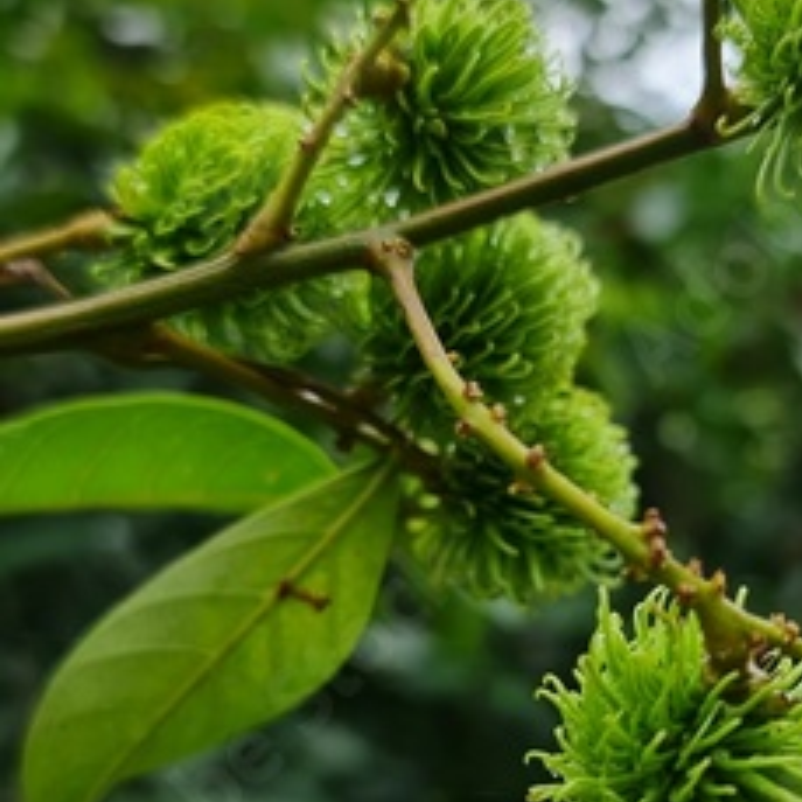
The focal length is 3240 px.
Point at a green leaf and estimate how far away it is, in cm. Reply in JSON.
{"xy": [211, 646], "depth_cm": 52.4}
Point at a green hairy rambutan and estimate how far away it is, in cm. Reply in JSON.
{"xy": [698, 786], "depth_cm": 40.5}
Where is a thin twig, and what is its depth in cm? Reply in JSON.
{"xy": [642, 534], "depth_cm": 38.6}
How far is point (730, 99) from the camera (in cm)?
43.5
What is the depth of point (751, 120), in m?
0.436
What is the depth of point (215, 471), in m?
0.546
